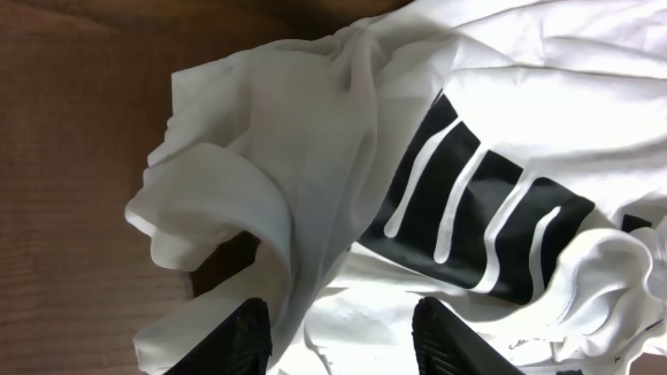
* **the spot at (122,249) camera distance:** 175 mm.
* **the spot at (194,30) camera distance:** 183 mm.
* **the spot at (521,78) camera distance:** 187 mm.
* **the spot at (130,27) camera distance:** 178 mm.
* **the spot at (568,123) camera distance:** 197 mm.
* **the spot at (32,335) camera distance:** 168 mm.
